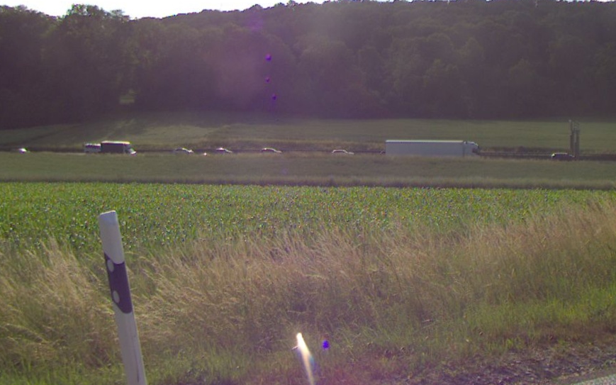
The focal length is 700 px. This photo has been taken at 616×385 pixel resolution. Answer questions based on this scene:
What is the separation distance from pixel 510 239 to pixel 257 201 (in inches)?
887

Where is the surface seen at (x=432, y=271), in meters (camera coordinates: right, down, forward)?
(1.27, 0.77, 7.31)

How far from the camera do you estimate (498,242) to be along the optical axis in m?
9.02

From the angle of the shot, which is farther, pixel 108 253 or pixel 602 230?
pixel 108 253

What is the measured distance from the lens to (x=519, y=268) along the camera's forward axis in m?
7.76

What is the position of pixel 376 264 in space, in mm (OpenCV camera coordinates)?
(710, 711, 7366)

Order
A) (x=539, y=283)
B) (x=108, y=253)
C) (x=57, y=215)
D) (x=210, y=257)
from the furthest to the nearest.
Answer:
(x=57, y=215)
(x=108, y=253)
(x=210, y=257)
(x=539, y=283)

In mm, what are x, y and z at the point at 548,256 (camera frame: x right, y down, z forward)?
(2667, 664, 7972)

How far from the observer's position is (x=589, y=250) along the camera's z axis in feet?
27.3

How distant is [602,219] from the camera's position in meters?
8.26

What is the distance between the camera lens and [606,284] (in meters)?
6.93

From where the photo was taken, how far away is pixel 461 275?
7.93 meters

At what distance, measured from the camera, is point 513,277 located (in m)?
7.69

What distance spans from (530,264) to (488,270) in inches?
18.1

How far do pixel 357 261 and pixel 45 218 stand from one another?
46.5ft

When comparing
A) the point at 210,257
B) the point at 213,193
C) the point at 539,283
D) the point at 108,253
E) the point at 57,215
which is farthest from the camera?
the point at 213,193

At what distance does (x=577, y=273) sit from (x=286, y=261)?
279 centimetres

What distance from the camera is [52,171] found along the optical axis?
6215 centimetres

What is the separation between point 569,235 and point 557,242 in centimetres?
20

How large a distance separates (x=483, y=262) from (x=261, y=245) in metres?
4.49

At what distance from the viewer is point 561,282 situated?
7.24 m

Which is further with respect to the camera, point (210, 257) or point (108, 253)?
point (108, 253)

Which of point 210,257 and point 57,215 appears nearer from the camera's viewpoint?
point 210,257
